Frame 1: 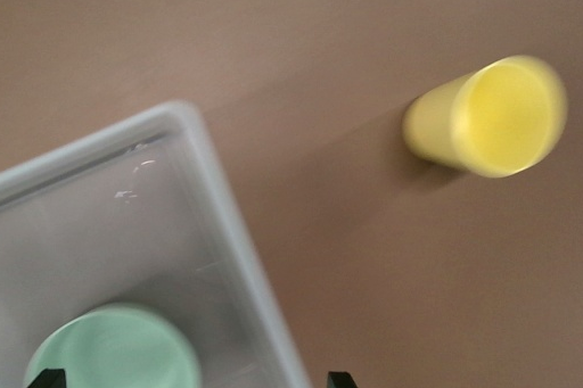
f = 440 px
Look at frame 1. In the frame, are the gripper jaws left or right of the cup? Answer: left
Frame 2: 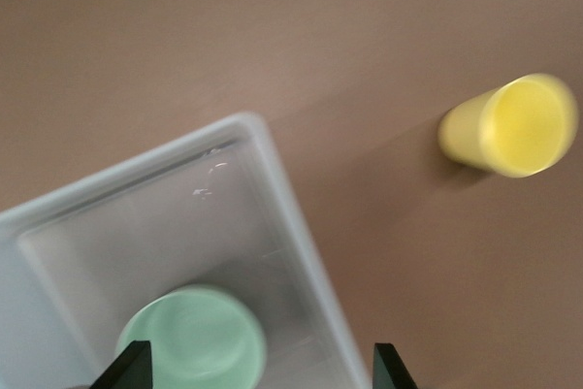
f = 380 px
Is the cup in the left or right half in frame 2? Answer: right
